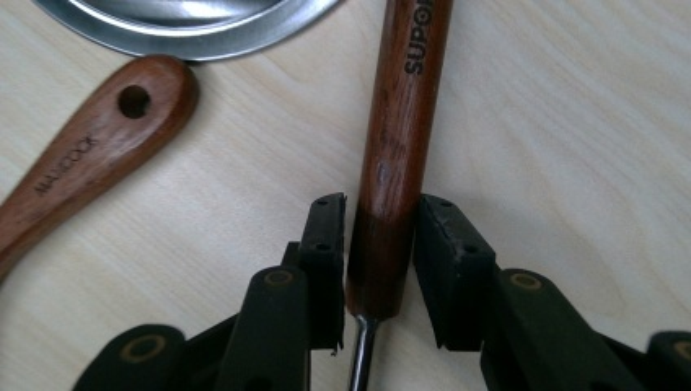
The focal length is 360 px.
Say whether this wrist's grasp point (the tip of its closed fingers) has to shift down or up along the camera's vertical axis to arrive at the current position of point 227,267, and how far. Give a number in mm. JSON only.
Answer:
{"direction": "down", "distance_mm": 18}

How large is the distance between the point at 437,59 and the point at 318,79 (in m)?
0.043

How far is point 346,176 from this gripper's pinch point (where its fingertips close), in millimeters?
15

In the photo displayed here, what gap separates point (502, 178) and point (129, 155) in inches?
4.53

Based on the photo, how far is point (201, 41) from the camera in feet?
0.361

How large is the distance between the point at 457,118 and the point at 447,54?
2.0 centimetres

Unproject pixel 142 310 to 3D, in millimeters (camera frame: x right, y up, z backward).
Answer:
(-71, -40, -123)

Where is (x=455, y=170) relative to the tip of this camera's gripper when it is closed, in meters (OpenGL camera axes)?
(0.026, 0.015, 0.000)

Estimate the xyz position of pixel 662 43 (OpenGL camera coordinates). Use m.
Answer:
(0.094, 0.045, -0.105)

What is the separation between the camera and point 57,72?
11.6cm

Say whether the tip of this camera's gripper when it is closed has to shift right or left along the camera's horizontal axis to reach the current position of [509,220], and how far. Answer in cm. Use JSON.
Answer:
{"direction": "right", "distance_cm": 4.4}

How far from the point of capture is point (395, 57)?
8.0 cm

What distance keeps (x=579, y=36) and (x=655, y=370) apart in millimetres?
94

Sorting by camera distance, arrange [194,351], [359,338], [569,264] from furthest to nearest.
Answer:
1. [569,264]
2. [359,338]
3. [194,351]

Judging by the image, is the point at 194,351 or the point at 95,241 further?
the point at 95,241

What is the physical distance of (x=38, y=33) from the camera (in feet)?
0.376

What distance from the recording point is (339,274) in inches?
2.81

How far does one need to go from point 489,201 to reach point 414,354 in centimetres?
5.7

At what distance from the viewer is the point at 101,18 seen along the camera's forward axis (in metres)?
0.111

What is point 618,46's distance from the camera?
4.15 inches

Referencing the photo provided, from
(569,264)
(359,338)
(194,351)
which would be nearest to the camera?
(194,351)

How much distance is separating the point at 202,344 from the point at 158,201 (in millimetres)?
73

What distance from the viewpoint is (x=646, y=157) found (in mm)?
109

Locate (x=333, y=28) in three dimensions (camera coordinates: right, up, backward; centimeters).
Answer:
(-0.4, 5.2, -11.0)

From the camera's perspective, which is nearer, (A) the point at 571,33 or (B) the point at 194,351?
(B) the point at 194,351

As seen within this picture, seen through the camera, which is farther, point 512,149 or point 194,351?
point 512,149

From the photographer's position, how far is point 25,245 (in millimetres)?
114
